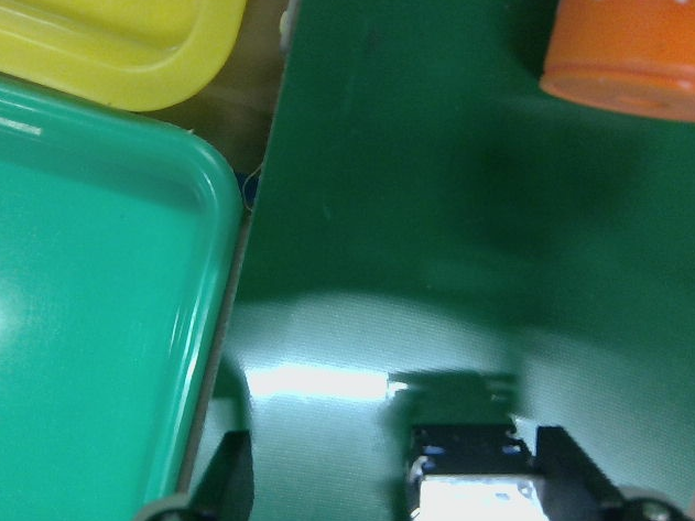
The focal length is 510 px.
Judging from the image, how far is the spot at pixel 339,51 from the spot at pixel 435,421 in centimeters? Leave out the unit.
10.8

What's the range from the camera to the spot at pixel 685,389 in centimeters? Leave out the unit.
14.6

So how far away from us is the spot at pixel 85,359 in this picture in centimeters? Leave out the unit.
22.5

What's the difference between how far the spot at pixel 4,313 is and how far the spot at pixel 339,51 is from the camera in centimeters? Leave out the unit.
8.7

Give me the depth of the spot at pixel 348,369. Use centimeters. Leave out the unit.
15.0

